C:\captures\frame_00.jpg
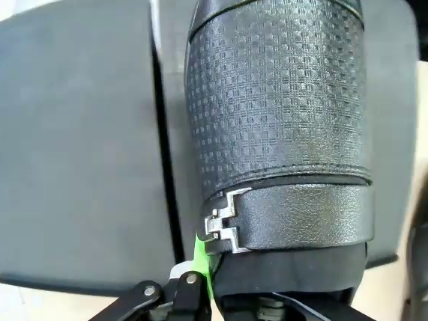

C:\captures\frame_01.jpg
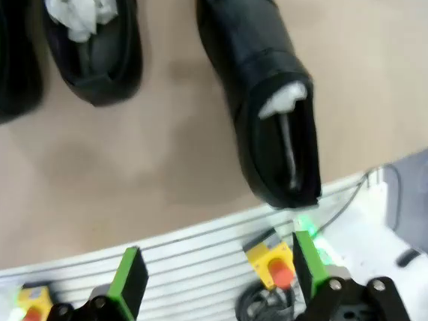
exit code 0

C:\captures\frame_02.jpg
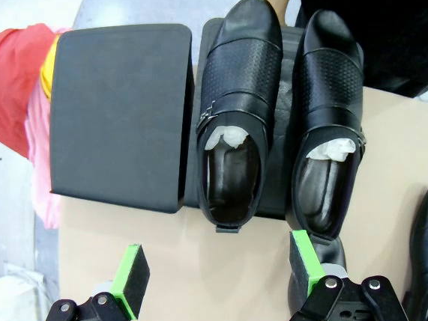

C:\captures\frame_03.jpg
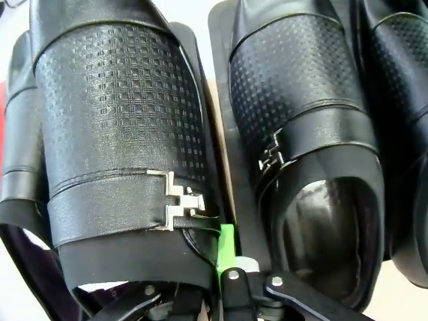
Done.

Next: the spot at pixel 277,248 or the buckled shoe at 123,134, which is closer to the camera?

buckled shoe at 123,134

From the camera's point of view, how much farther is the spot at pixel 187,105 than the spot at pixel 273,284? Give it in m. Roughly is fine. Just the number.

0.02

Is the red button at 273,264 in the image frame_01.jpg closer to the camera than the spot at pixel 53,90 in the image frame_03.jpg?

no

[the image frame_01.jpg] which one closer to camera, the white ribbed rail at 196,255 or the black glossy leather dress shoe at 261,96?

black glossy leather dress shoe

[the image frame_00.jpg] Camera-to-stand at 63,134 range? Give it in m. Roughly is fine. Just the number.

0.18

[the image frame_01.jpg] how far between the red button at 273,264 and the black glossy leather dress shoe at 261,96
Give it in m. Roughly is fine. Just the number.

0.34

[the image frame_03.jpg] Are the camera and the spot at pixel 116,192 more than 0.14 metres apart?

no

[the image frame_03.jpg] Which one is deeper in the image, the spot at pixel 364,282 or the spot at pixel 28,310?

spot at pixel 28,310

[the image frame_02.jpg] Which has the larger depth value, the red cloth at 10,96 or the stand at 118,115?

red cloth

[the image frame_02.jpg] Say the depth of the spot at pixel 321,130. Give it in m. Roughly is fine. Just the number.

0.24

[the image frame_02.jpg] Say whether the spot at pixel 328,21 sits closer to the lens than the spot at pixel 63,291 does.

yes

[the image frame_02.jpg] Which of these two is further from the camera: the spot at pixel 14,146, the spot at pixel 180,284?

spot at pixel 14,146

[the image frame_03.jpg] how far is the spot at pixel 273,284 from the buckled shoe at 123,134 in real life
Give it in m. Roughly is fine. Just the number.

0.08

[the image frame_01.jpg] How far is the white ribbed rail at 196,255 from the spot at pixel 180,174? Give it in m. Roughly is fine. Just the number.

0.24

